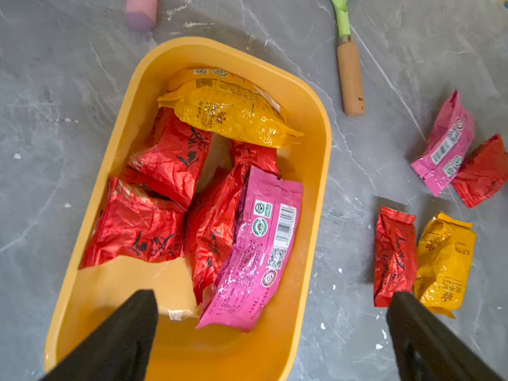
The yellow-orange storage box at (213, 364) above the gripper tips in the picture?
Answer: No.
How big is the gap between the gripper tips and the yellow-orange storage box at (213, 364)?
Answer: From the end effector fingertips to the yellow-orange storage box at (213, 364) it is 18.3 centimeters.
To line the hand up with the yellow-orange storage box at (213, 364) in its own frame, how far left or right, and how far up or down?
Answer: Aligning the claw with the yellow-orange storage box at (213, 364) in the tool frame takes 4.5 centimeters to the left and 16.4 centimeters down.
